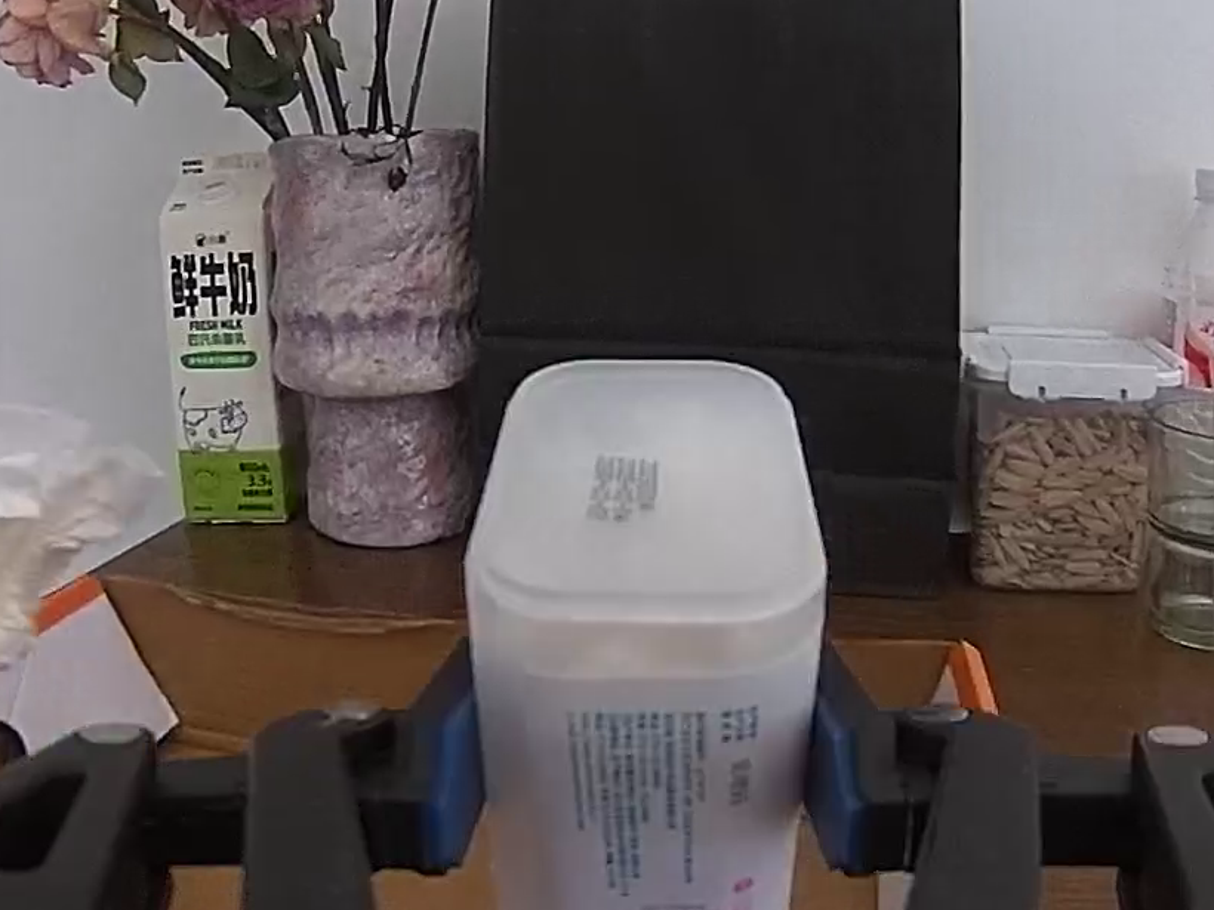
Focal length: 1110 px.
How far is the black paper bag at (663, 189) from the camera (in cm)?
57.0
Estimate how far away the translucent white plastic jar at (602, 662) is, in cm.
10.9
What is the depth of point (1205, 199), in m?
0.55
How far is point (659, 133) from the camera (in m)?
0.55
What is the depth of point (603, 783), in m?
0.11
